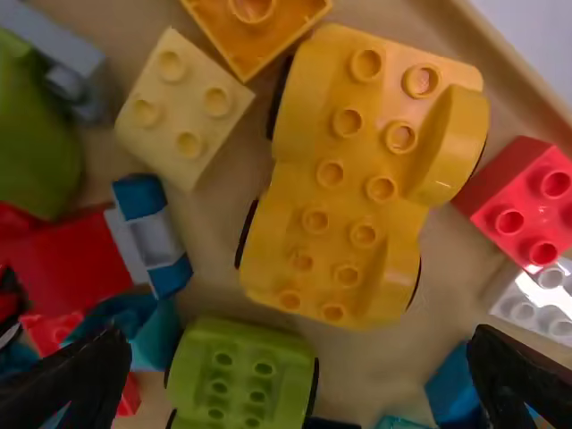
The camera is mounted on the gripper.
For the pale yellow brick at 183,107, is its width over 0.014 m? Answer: yes
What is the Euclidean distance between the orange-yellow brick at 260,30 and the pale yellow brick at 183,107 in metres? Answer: 0.033
